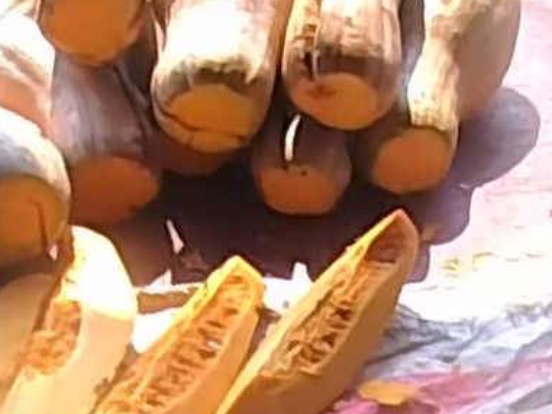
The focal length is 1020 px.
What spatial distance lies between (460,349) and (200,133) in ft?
0.938

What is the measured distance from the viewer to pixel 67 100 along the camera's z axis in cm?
91.8

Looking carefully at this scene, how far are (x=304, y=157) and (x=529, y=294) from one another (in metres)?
0.229

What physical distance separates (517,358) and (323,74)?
28.2cm

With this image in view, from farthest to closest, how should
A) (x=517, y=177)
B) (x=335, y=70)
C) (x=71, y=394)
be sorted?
(x=517, y=177)
(x=335, y=70)
(x=71, y=394)

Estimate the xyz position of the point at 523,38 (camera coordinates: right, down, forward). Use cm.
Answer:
(31.2, -21.3, 127.1)

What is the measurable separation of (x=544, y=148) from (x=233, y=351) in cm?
45.2

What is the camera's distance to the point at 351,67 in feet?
2.769

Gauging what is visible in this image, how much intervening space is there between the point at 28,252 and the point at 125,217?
5.77 inches

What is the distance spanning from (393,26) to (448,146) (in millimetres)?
118

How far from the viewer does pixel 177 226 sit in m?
0.920

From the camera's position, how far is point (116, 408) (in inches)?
25.32

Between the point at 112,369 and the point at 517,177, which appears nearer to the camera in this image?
the point at 112,369

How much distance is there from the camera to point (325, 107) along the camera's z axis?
0.862 metres

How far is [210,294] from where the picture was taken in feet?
2.494

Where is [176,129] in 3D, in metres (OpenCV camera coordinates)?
(-0.082, -0.064, 0.867)

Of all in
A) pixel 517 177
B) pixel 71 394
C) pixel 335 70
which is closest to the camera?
pixel 71 394

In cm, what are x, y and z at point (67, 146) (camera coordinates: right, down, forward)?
(-17.3, -5.0, 88.2)

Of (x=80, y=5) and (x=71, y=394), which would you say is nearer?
(x=71, y=394)

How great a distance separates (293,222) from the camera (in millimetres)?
934

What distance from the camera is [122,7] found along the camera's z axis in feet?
2.998

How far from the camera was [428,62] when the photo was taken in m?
0.953
